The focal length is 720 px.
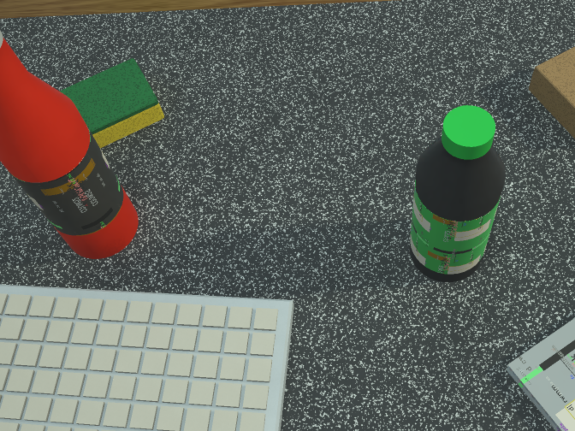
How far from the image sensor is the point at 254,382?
50.1cm

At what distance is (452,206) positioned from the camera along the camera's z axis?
443 mm

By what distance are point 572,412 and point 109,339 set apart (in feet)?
1.07

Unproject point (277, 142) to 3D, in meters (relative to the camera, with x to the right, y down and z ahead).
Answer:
(-0.008, -0.063, 0.618)

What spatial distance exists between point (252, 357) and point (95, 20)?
1.293 feet

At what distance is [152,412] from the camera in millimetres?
496

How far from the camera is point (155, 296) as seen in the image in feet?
1.78

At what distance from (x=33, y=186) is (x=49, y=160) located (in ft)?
0.11

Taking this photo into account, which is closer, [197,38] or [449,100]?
[449,100]

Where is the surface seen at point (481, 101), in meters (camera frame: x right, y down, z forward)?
(0.168, -0.099, 0.617)

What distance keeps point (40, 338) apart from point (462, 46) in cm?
43.6

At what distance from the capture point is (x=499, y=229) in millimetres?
555

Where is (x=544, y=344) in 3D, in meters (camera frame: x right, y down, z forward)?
(0.180, 0.090, 0.496)

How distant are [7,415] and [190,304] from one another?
0.15m

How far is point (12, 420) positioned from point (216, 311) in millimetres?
159

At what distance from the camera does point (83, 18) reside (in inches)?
28.27

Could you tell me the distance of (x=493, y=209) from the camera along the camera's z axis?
1.505 ft

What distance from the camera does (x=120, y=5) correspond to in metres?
1.94

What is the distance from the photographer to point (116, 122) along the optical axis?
0.62 meters
